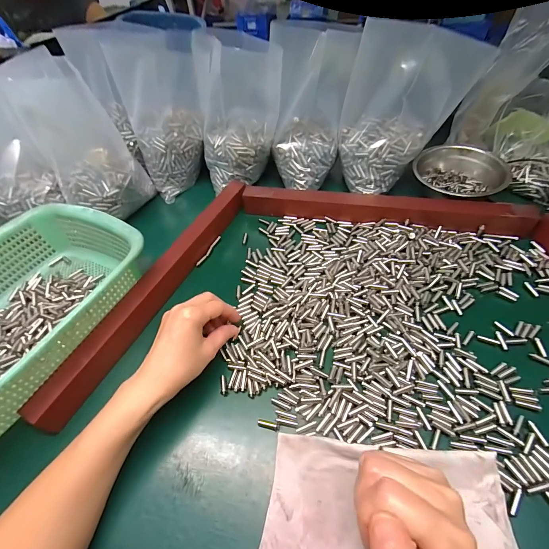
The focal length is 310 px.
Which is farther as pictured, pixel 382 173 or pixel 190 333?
pixel 382 173

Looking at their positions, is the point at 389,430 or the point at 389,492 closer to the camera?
the point at 389,492

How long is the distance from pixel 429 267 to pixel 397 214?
0.323 feet

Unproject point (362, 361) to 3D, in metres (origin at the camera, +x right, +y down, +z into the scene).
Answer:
(0.092, 0.091, 0.322)

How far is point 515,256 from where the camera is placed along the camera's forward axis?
38.9 cm

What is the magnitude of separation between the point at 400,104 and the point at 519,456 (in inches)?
16.15

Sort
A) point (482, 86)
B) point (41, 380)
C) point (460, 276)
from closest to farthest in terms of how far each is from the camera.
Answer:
point (41, 380), point (460, 276), point (482, 86)

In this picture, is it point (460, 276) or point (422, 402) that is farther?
point (460, 276)

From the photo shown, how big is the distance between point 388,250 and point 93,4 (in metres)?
1.320

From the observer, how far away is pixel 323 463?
10.50 inches

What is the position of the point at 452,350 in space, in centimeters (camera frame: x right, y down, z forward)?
(18.7, 7.9, 32.1)

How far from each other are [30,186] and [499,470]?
0.671m

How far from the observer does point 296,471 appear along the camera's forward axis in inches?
10.47

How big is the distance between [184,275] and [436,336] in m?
0.324

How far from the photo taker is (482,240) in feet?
1.355

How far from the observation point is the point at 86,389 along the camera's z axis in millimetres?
326

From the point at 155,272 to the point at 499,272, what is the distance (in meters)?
0.428

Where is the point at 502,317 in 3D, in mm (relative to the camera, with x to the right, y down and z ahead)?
(255, 48, 342)

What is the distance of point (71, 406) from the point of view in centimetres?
31.4

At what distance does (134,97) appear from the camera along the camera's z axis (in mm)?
472

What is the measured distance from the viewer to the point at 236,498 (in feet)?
0.858

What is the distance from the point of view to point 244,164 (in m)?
0.503

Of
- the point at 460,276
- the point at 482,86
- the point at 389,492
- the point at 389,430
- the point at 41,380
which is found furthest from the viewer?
the point at 482,86
